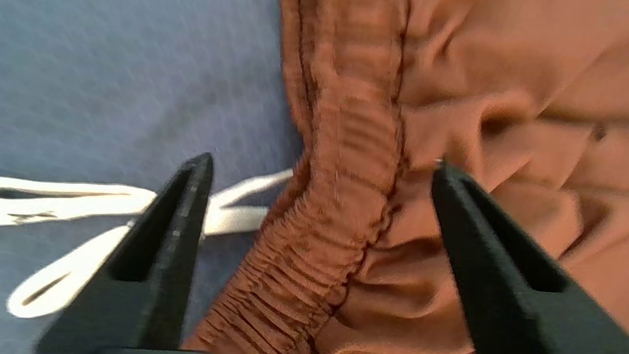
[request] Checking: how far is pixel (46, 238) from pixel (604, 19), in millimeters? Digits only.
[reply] 261
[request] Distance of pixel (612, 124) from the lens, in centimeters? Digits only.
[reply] 20.3
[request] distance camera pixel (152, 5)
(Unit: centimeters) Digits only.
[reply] 14.8
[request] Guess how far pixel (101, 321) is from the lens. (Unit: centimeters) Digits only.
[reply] 6.0
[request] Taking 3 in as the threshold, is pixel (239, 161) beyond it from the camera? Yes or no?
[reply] Yes
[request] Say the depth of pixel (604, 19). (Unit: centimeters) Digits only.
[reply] 19.6
